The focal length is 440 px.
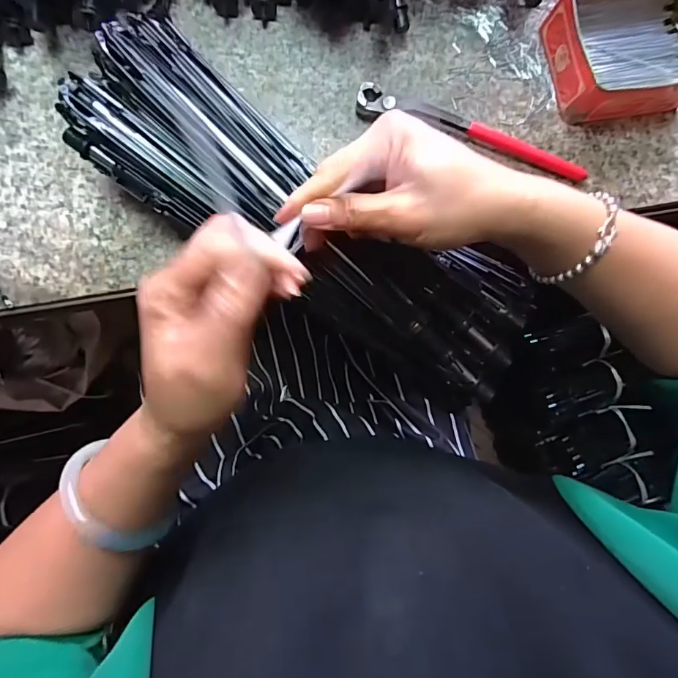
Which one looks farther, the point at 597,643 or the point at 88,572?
the point at 88,572

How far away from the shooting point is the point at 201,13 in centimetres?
34.2

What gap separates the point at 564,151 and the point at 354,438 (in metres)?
0.314

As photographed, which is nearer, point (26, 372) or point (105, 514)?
point (105, 514)

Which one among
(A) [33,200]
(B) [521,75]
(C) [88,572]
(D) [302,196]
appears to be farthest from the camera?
(B) [521,75]

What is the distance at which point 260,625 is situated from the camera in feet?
0.706

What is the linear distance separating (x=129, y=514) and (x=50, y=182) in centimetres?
24.8

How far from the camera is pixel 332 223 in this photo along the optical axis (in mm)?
237

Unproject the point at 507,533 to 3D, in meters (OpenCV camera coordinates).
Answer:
(0.087, 0.097, 0.237)

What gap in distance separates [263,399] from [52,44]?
0.365m

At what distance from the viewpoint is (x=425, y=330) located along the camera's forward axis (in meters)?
0.283

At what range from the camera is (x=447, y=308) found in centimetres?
28.4

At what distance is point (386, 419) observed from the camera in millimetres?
463

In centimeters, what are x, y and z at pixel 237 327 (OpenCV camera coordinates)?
(-4.3, -0.6, 19.2)

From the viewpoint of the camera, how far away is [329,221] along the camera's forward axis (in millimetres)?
236

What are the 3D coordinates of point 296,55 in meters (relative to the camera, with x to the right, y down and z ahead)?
(-0.034, -0.237, 0.347)

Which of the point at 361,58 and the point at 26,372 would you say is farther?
the point at 26,372

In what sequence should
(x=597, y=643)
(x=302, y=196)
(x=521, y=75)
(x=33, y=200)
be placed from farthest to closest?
(x=521, y=75)
(x=33, y=200)
(x=302, y=196)
(x=597, y=643)

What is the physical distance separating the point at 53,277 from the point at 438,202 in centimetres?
28.4

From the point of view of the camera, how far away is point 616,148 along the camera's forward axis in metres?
0.367

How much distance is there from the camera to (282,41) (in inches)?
13.62

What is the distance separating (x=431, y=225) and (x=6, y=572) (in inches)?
11.98

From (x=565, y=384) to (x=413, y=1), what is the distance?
0.811 m
